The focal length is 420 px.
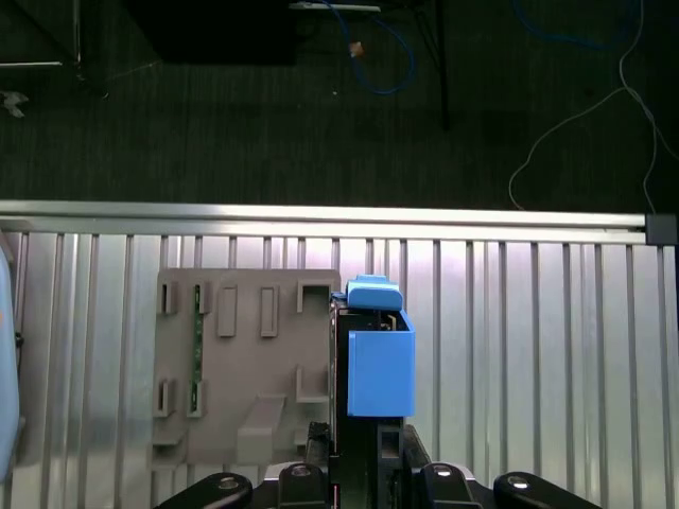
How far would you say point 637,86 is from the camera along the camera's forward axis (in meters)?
1.381

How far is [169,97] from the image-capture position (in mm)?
1298

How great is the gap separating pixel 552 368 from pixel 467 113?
3.435 ft

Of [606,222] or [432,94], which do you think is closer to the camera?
[606,222]

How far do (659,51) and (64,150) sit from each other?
195.6cm

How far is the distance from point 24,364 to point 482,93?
1.365 meters

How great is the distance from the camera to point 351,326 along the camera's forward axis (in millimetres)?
133

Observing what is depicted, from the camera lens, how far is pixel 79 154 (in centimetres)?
127.6

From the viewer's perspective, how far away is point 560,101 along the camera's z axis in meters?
1.362

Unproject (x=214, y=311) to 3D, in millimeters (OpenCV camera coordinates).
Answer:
(-140, 58, 467)

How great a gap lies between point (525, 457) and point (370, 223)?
0.328 m

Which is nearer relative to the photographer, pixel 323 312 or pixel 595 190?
pixel 323 312

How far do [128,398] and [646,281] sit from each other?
2.051ft

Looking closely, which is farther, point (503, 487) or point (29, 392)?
point (29, 392)

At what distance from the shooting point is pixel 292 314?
47.2cm

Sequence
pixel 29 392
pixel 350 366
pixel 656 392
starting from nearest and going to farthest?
pixel 350 366, pixel 29 392, pixel 656 392

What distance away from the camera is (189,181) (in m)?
1.283

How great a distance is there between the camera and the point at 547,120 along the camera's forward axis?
4.443 feet

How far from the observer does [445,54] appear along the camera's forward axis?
4.199 ft

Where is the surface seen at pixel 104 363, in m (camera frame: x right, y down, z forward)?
(-0.265, 0.117, 0.468)

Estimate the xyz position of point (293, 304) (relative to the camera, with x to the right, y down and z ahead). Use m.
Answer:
(-0.053, 0.051, 0.473)

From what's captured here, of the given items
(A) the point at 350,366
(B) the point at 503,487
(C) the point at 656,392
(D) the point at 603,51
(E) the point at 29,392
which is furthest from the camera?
(D) the point at 603,51

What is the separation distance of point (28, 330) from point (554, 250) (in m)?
0.616
